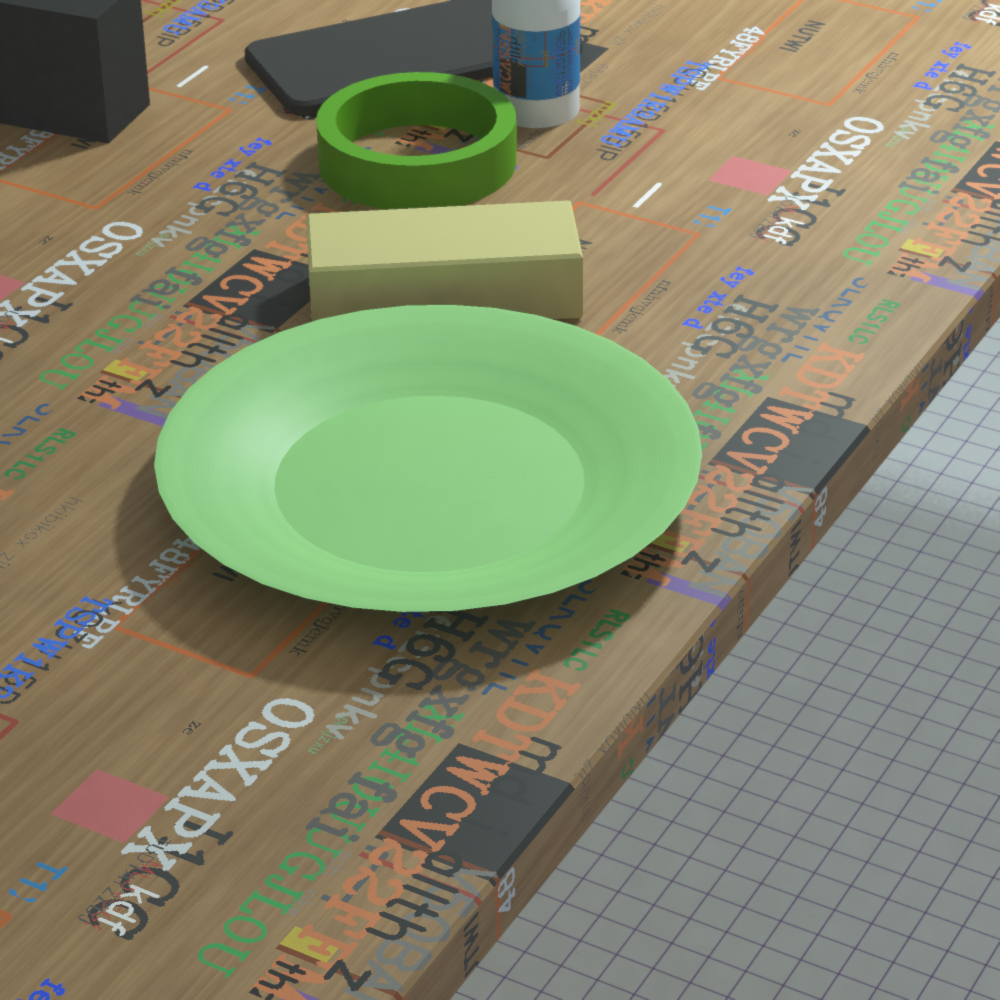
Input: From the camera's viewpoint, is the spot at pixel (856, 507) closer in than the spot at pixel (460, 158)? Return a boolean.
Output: False
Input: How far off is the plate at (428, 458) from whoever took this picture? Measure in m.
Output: 1.16 meters.
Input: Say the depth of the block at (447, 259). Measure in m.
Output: 1.24 meters.
